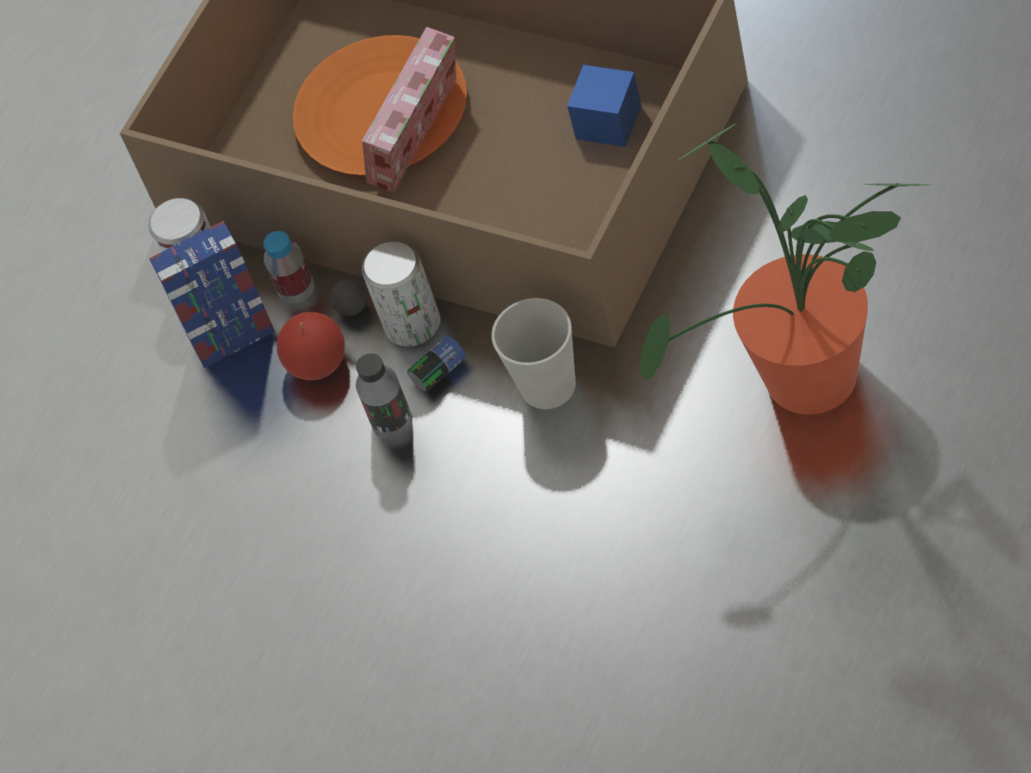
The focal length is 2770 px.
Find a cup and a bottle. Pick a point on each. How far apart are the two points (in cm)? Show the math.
Cup: at (537, 350), depth ≈ 309.2 cm
Bottle: at (382, 398), depth ≈ 302.9 cm
Offset across the image ≈ 17.7 cm
Depth offset = 309.2 - 302.9 = 6.3 cm
Straight-line distance = √(offset across the image² + depth offset²) = √(17.7² + 6.3²) = 18.8 cm
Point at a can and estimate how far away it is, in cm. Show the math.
Position in the image: (401, 293)
Opposite edges: (374, 304), (428, 283)
Apparent size = √((428 - 374)² + (304 - 283)²) = 58 px
Physical size ≈ 6.5 cm
Depth = focal length × physical size / apparent size = 2770 × 6.5 / 58 = 310.4 cm
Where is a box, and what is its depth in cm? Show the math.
Position in the image: (409, 110)
Opposite edges: (368, 183), (450, 35)
Apparent size = √((450 - 368)² + (183 - 35)²) = 169 px
Physical size ≈ 19.9 cm
Depth = focal length × physical size / apparent size = 2770 × 19.9 / 169 = 326.2 cm
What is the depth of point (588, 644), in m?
2.908
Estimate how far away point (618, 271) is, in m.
3.057
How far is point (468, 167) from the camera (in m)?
3.285
